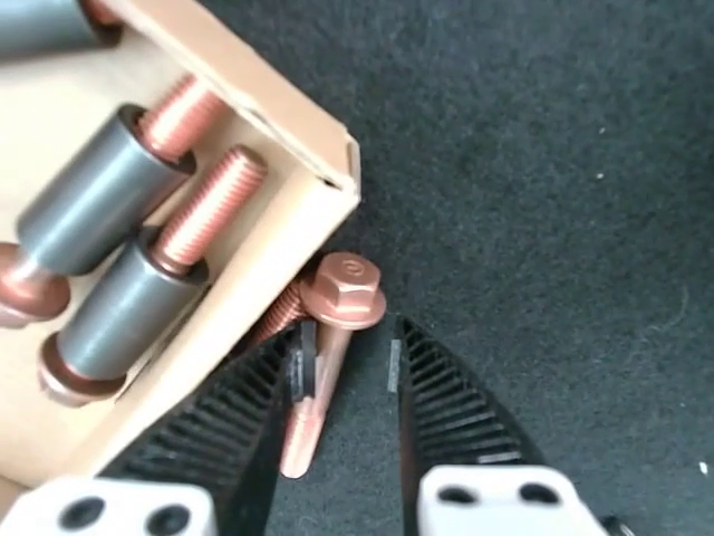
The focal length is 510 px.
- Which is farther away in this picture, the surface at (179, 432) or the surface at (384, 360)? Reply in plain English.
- The surface at (384, 360), by depth.
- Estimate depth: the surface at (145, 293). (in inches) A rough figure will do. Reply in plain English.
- Roughly 5 in.
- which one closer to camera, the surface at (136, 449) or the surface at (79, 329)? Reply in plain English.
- Should be the surface at (136, 449).
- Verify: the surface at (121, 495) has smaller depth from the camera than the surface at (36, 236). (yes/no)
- yes
